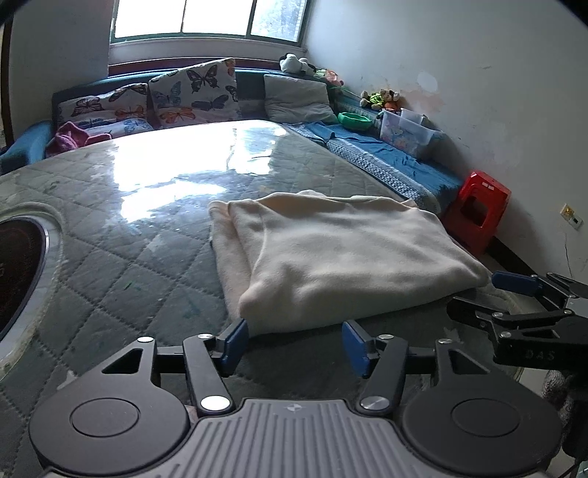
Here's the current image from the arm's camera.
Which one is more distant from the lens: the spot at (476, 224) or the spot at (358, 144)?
The spot at (358, 144).
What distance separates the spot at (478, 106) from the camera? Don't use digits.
One hundred thirty-four centimetres.
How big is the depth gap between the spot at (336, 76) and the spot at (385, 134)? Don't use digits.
Thirty-four centimetres.
